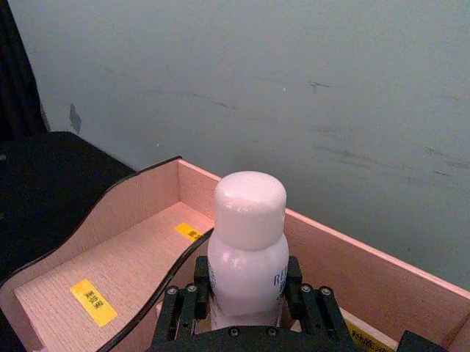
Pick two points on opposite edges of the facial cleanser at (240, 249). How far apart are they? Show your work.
Physical size: about 3.9 cm
Edge pixels: (207, 251), (288, 247)
Apparent size = sqrt((288 - 207)^2 + (251 - 247)^2) = 81 px
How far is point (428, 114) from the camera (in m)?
0.220
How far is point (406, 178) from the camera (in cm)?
24.9
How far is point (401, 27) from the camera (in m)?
0.211
